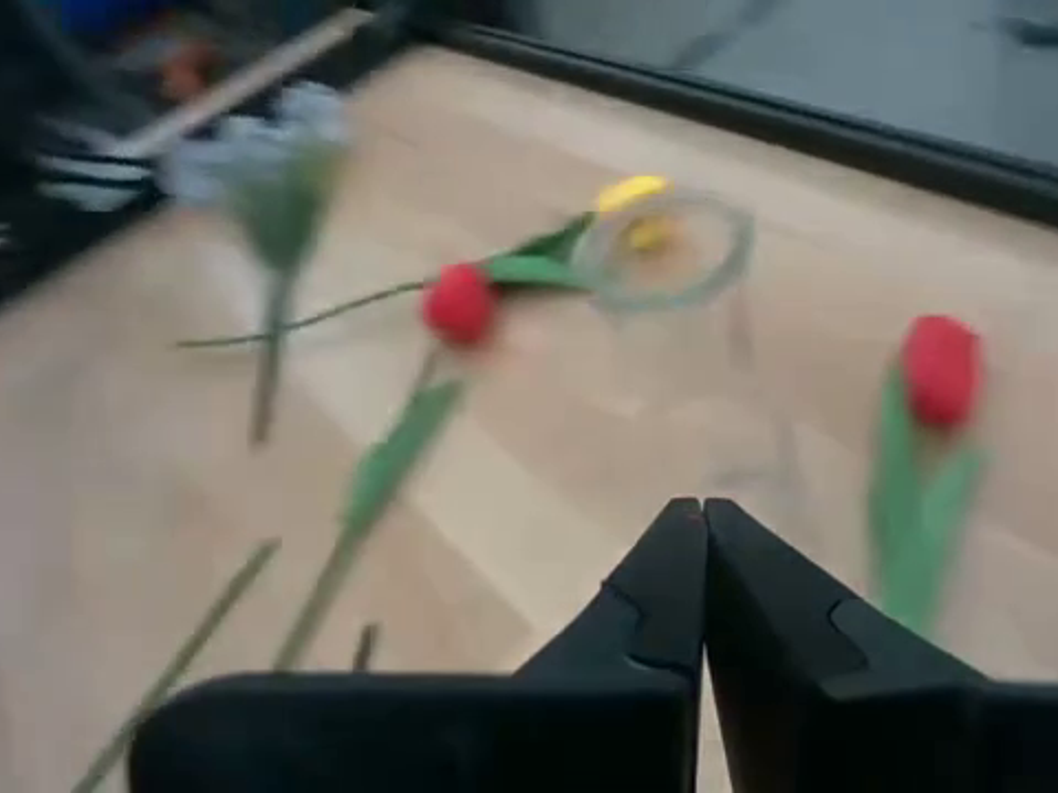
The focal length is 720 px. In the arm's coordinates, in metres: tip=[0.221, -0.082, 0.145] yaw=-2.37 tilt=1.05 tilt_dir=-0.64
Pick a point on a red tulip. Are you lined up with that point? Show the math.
Red tulip: pixel (935, 355)
Where the gripper would land if lowered straight down: (799, 748)
Offset right in the picture ≈ 0.073 m
Offset up in the picture ≈ 0.131 m
Picture right, in the arm's axes = (cos(yaw), sin(yaw)) = (cos(-2.37), sin(-2.37)) = (-0.717, -0.697)
Picture up, in the arm's axes = (-sin(yaw), cos(yaw)) = (0.697, -0.717)
Move = offset right × picture right + offset up × picture up = 0.073 × (-0.717, -0.697) + 0.131 × (0.697, -0.717) = (0.039, -0.145) m
New position = tip + move = (0.221, -0.082) + (0.039, -0.145) = (0.260, -0.227) m
Length of the move = √(0.039² + (-0.145)²) = 0.150 m
Lined up (within 0.02 m)? 0.150 ≥ 0.02, so no
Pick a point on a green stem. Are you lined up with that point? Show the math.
Green stem: pixel (250, 571)
Where the gripper would land if lowered straight down: (799, 748)
Offset right in the picture ≈ -0.237 m
Offset up in the picture ≈ 0.087 m
Picture right, in the arm's axes = (cos(yaw), sin(yaw)) = (cos(-2.37), sin(-2.37)) = (-0.717, -0.697)
Picture up, in the arm's axes = (-sin(yaw), cos(yaw)) = (0.697, -0.717)
Move = offset right × picture right + offset up × picture up = -0.237 × (-0.717, -0.697) + 0.087 × (0.697, -0.717) = (0.231, 0.103) m
New position = tip + move = (0.221, -0.082) + (0.231, 0.103) = (0.452, 0.021) m
Length of the move = √(0.231² + 0.103²) = 0.253 m
Lined up (within 0.02 m)? 0.253 ≥ 0.02, so no
